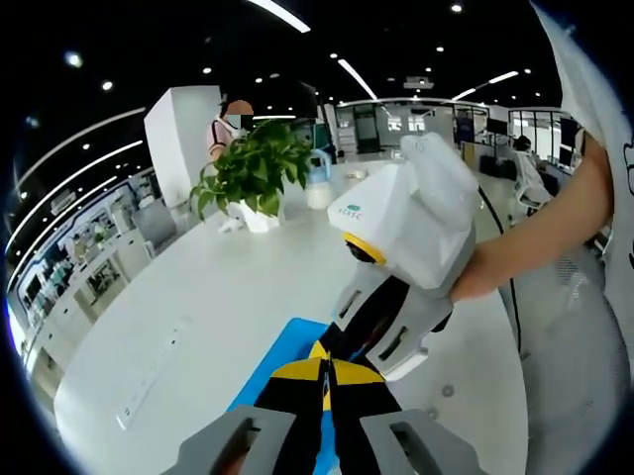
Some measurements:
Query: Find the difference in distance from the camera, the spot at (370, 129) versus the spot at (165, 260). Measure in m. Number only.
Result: 4.47
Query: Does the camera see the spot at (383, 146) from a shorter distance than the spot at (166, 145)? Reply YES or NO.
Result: NO
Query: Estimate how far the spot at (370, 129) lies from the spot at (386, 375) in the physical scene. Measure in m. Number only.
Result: 6.36
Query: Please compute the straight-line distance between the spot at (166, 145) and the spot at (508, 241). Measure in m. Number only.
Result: 3.41
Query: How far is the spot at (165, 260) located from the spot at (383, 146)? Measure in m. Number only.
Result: 6.04
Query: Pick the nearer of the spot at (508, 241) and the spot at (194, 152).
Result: spot at (508, 241)
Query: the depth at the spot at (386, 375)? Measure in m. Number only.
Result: 0.12
